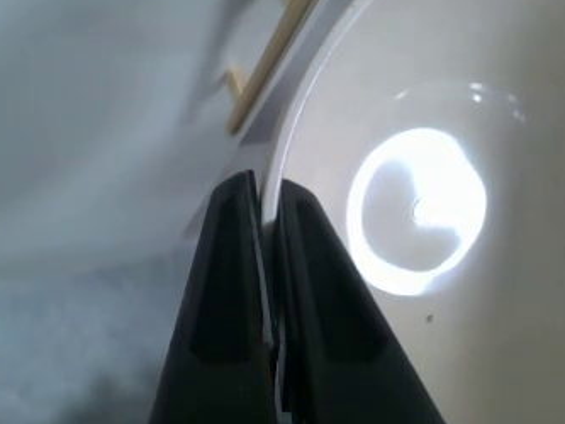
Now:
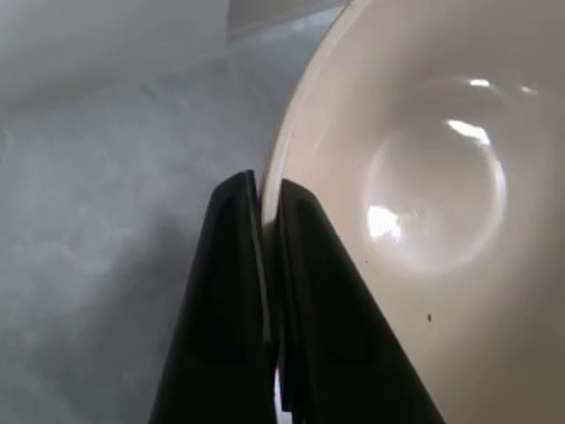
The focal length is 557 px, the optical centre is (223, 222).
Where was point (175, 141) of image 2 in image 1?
[119, 312]
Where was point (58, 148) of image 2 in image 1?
[20, 310]
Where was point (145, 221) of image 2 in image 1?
[86, 378]
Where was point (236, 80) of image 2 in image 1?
[172, 269]
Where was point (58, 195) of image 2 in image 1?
[13, 350]
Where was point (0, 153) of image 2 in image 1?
out of view
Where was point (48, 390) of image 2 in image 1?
out of view
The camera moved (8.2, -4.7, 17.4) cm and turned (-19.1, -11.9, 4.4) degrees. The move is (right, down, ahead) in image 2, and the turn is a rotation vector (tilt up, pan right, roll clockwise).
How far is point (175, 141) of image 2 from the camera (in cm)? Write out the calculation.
In image 1: (119, 312)
Lens distortion: small
With the camera's turn undone = (119, 312) rotated by (19.1, 11.9, -4.4) degrees = (237, 127)
Disparity in x = 237 − 175 = 62 px
Pixels from centre = 237 − 223 = 14 px
Depth = (focal length × move right − pixels from centre × move ahead) ÷ disparity = (557 × 8.2 − 14 × 17.4) ÷ 62 = (4567.4 − 243.6) ÷ 62 = 4323.8 ÷ 62 = 69.7 cm
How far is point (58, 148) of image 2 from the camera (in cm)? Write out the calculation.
In image 1: (20, 310)
Lens distortion: small
With the camera's turn undone = (20, 310) rotated by (19.1, 11.9, -4.4) degrees = (144, 133)
Disparity in x = 144 − 58 = 86 px
Pixels from centre = 144 − 223 = -79 px
Depth = (focal length × move right − pixels from centre × move ahead) ÷ disparity = (557 × 8.2 − (-79) × 17.4) ÷ 86 = (4567.4 − (-1374.6)) ÷ 86 = 5942 ÷ 86 = 69.1 cm
